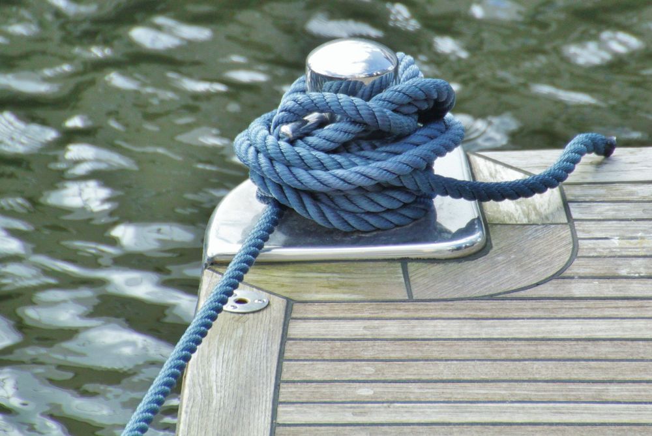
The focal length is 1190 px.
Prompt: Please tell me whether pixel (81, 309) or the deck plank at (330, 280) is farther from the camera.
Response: pixel (81, 309)

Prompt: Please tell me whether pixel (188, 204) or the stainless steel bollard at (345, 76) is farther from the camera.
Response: pixel (188, 204)

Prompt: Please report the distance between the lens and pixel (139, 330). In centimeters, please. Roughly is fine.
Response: 137

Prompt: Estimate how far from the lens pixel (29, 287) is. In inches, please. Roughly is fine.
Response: 56

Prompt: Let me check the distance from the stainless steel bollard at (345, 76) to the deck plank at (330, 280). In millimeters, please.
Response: 193

